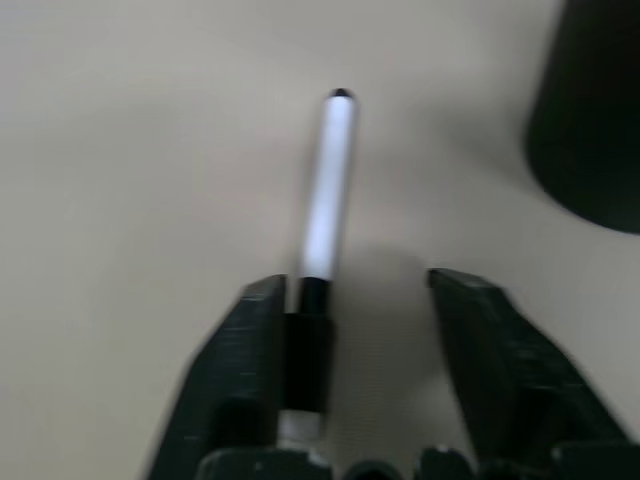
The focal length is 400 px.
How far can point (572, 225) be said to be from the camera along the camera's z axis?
0.116 m

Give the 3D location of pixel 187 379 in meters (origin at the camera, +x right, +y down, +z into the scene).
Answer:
(-0.022, 0.023, 0.065)

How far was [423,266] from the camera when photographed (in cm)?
11.0

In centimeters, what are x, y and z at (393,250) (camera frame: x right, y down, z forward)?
(2.1, 0.2, 11.3)

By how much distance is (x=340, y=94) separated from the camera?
12.8 centimetres

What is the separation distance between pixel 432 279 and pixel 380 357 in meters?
0.024

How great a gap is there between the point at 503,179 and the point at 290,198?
0.216 ft

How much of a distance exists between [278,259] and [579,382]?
0.077 meters

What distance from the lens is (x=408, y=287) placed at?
10.8 centimetres

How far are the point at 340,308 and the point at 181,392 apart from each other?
53 millimetres

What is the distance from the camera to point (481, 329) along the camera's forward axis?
74 mm

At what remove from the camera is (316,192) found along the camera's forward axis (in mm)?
118

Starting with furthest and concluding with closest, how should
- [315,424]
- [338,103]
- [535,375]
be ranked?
[338,103] → [315,424] → [535,375]

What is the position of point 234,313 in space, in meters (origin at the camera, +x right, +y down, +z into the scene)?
(-0.017, 0.014, 0.077)

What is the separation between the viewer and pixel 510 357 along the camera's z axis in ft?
0.219

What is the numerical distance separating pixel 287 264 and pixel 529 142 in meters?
0.084

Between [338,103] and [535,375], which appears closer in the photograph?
[535,375]

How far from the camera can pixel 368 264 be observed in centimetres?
11.2

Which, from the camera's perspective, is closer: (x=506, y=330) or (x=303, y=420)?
(x=506, y=330)

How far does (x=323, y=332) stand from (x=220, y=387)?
0.149 ft

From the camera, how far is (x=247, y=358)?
2.62 inches

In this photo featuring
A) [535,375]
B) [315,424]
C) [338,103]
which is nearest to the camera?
[535,375]
